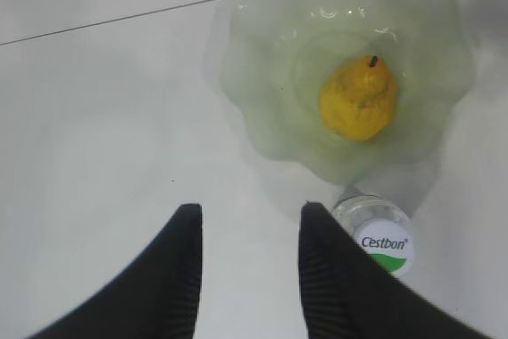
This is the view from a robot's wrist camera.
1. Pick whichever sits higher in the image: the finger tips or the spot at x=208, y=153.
the spot at x=208, y=153
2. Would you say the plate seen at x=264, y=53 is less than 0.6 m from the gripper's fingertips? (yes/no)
yes
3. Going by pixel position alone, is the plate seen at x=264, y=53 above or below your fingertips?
above
